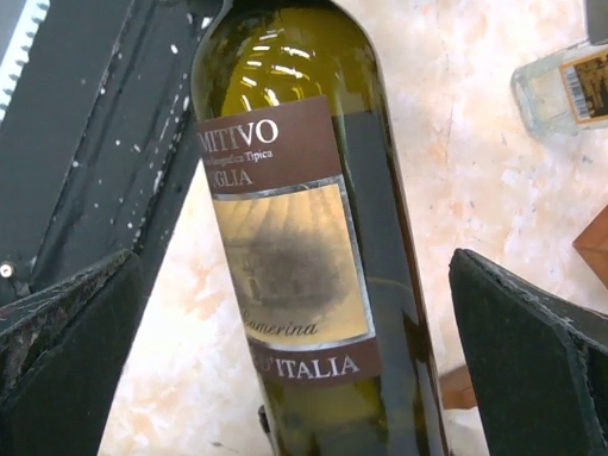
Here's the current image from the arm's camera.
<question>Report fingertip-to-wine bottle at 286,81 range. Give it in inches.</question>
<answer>Around 2.4 inches</answer>
